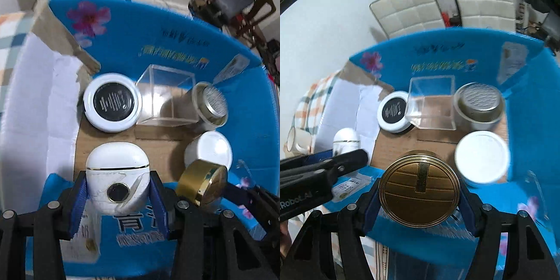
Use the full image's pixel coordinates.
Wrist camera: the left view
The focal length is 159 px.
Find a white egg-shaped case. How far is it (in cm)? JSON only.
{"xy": [117, 177], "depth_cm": 10.4}
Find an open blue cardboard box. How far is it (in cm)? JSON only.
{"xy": [167, 38], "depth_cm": 16.2}
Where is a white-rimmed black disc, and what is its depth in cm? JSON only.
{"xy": [112, 102], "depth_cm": 18.8}
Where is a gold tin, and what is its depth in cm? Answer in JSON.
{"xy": [201, 182], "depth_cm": 12.2}
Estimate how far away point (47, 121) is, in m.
0.166
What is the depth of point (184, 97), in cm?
21.5
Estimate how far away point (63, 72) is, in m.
0.173
